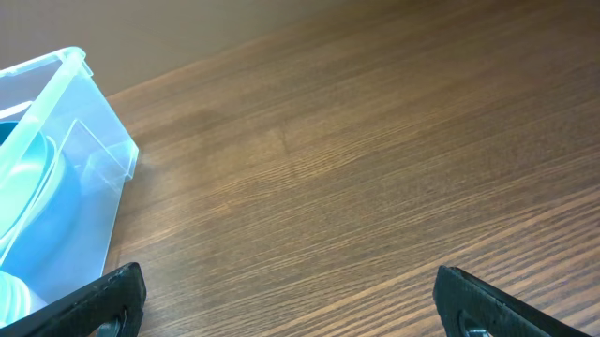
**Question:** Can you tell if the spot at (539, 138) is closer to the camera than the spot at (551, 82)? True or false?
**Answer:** true

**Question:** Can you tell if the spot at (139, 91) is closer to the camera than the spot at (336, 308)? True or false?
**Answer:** false

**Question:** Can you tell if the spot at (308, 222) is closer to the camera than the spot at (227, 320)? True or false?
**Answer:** false

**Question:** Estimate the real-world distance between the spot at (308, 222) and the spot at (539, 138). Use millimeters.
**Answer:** 219

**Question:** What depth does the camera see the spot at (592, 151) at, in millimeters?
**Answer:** 247

